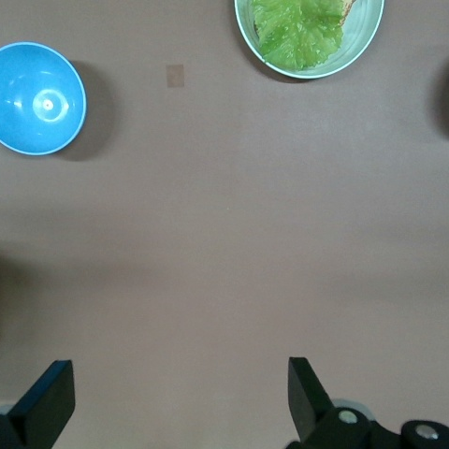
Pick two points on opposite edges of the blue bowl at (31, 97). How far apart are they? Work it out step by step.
Actual span: about 13.5 cm
Edges: (31, 42), (31, 154)
Apparent span = 154 - 42 = 112 px
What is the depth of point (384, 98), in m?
0.523
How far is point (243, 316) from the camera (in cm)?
58.1
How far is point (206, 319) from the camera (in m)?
0.579
